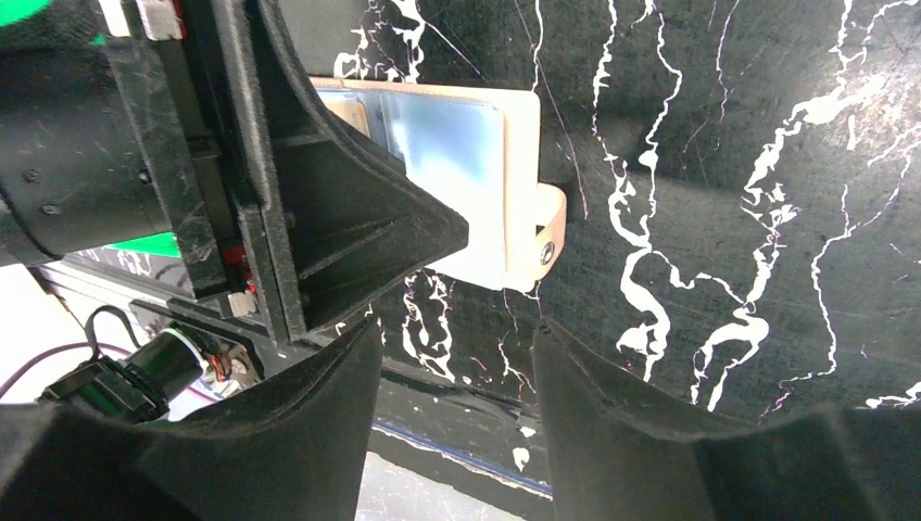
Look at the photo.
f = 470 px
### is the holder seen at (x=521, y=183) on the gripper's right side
Yep.

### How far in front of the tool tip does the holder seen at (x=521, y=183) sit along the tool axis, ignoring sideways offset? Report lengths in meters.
0.086

